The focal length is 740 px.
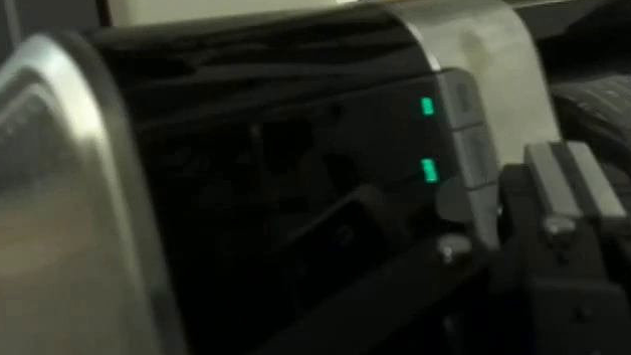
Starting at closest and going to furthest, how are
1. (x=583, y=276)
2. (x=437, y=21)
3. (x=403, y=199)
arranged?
(x=583, y=276), (x=403, y=199), (x=437, y=21)

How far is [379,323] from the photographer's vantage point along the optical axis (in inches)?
4.06

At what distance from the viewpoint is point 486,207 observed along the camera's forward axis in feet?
0.591

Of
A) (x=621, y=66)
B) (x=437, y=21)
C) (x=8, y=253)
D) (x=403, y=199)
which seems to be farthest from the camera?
(x=621, y=66)

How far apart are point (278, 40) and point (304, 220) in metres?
0.045

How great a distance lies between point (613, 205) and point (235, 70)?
0.087 metres

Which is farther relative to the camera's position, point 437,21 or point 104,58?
point 437,21

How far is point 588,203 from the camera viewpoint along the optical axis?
0.447 ft

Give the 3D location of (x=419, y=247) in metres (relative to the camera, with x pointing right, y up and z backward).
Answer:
(0.017, -0.012, -0.121)

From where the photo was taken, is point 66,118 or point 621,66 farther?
point 621,66

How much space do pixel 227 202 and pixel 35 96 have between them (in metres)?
0.049

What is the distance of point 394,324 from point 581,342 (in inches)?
1.00

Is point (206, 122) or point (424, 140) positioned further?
point (424, 140)

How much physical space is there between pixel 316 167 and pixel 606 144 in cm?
18.4

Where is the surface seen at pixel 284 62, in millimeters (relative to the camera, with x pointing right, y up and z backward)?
(-7, 27, -175)

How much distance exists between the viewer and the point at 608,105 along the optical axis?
308 millimetres

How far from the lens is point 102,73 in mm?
158

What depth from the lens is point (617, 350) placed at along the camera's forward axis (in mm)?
88

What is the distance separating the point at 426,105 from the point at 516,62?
3.5 centimetres

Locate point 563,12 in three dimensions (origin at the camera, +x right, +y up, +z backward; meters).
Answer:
(0.124, 0.083, -0.353)

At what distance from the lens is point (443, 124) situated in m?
0.183

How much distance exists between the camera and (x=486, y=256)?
0.120 metres

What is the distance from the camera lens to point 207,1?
0.587m
